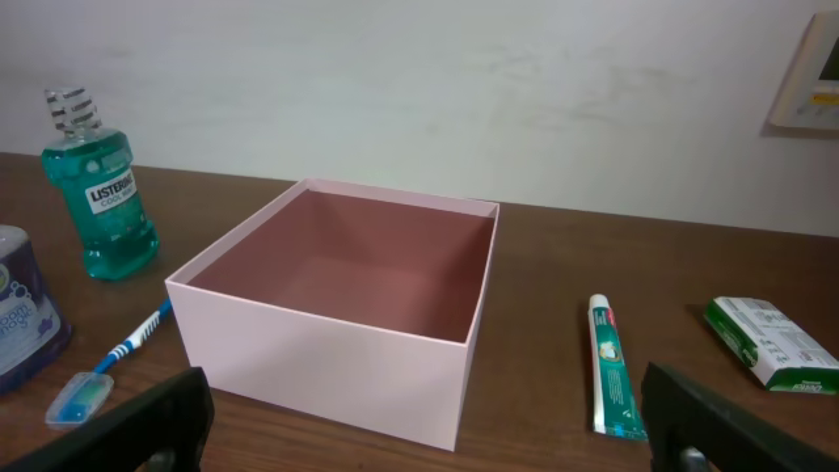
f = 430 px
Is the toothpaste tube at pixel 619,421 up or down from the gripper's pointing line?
down
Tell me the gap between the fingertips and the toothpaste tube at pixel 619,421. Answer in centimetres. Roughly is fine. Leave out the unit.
25
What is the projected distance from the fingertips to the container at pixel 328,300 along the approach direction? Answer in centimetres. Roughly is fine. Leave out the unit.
27
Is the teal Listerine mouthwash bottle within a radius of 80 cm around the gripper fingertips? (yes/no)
Yes.
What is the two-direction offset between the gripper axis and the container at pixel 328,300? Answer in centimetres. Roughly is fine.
left by 8 and down by 15
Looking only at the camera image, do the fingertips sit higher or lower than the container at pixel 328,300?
Lower.
